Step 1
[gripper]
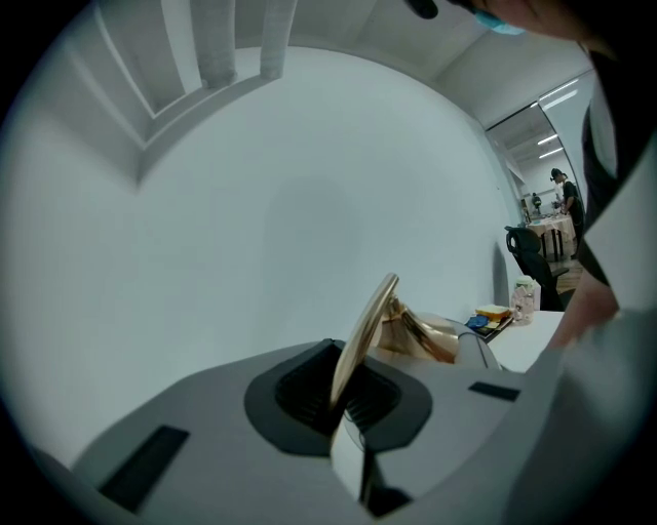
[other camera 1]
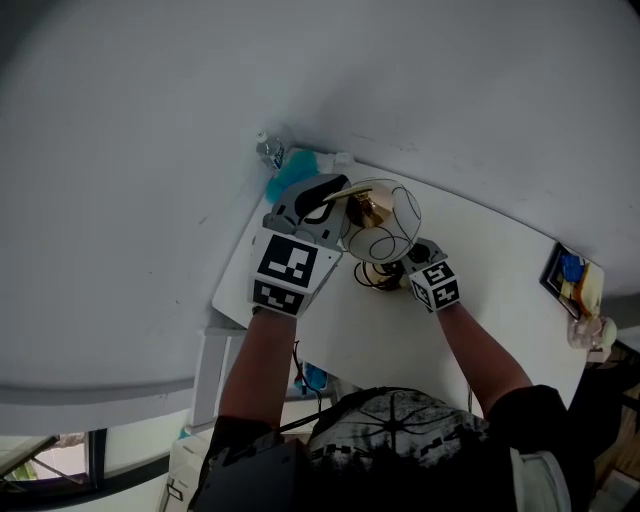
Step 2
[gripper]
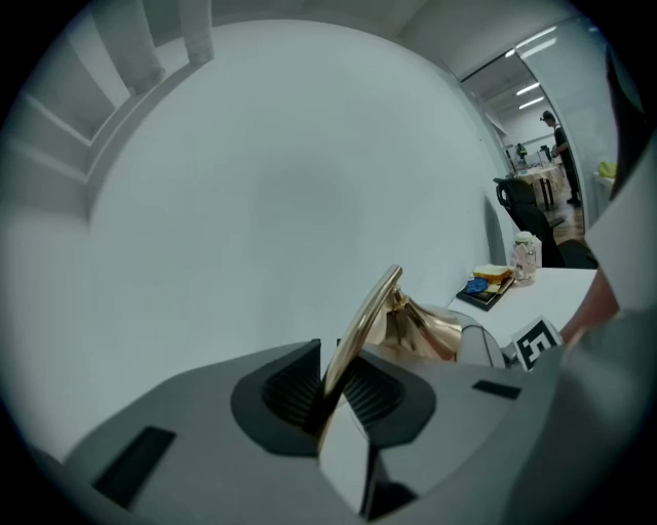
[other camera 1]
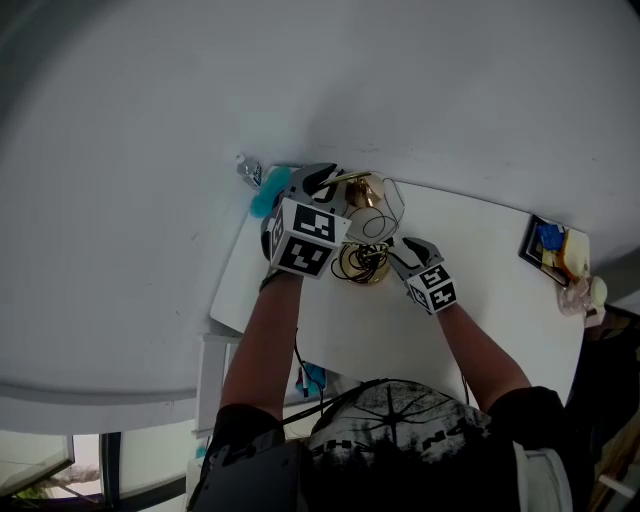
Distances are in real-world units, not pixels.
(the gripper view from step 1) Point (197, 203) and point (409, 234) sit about 24.3 inches from each other.
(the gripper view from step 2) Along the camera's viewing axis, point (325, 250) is 13.8 inches out.
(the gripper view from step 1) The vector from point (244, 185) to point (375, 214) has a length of 14.5 inches.
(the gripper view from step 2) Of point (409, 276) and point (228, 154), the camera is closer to point (228, 154).
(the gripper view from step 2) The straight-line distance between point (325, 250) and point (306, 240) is 2.0 inches.
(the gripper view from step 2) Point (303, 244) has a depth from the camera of 13.2 inches.
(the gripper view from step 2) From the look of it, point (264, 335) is 12.2 inches from the camera.
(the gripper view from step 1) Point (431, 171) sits 21.7 inches from the camera.
